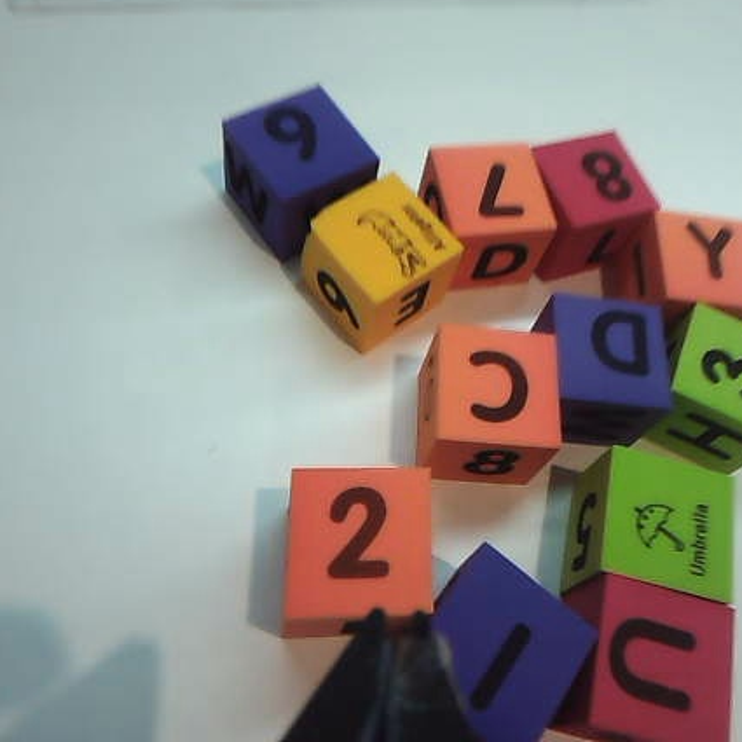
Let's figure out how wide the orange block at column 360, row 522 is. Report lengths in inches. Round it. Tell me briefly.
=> roughly 2 inches
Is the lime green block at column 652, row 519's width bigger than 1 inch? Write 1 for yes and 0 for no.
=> 1
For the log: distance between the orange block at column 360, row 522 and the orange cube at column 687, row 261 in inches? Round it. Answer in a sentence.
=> My estimate is 8 inches.
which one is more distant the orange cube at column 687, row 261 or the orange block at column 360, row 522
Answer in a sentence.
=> The orange cube is further away.
